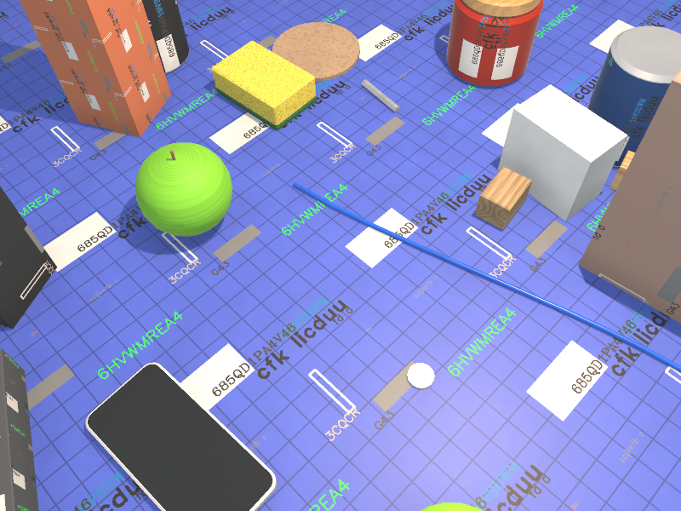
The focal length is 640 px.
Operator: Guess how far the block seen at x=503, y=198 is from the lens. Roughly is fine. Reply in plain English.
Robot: About 556 millimeters.
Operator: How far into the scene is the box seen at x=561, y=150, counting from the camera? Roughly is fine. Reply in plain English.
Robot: Somewhere near 532 millimeters.
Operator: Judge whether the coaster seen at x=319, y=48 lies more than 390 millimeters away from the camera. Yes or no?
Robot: yes
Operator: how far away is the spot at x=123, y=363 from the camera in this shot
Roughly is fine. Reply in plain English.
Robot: It's about 508 millimeters away.
